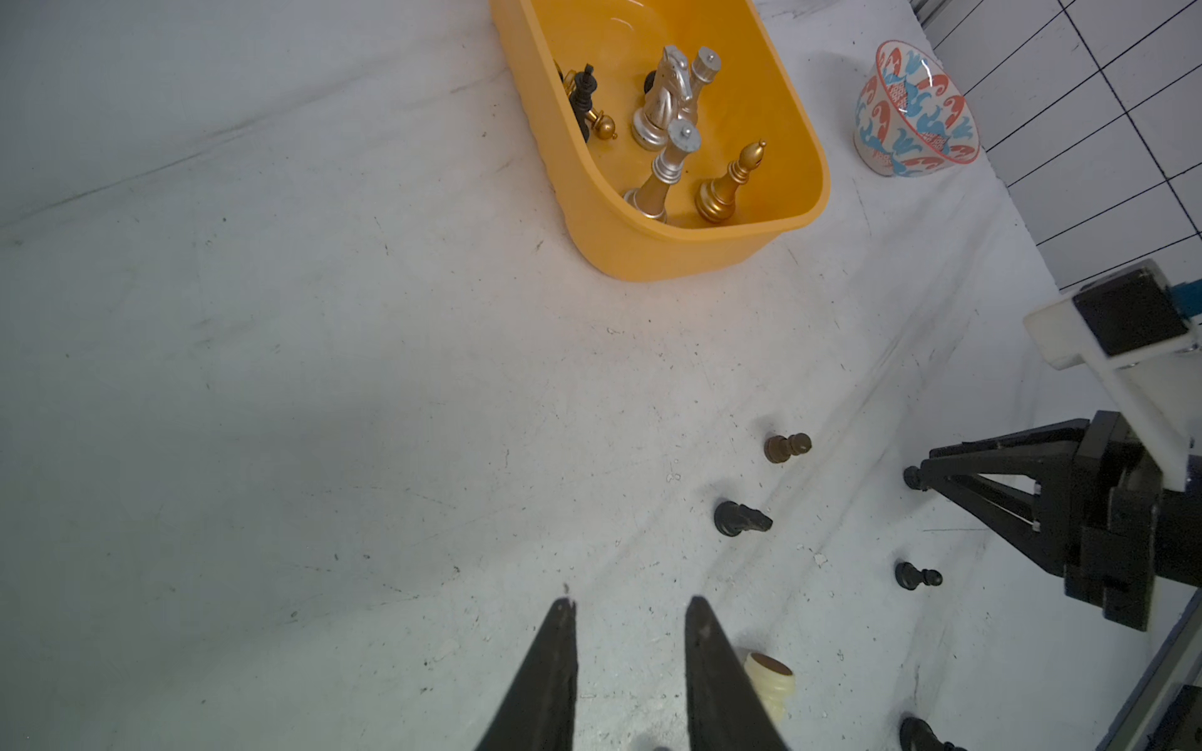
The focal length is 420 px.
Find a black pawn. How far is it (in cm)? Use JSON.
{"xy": [908, 574], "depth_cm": 26.5}
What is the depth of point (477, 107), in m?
0.25
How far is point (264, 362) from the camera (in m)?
0.17
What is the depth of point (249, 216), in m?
0.19
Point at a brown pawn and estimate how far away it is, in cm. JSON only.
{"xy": [782, 447], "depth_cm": 24.9}
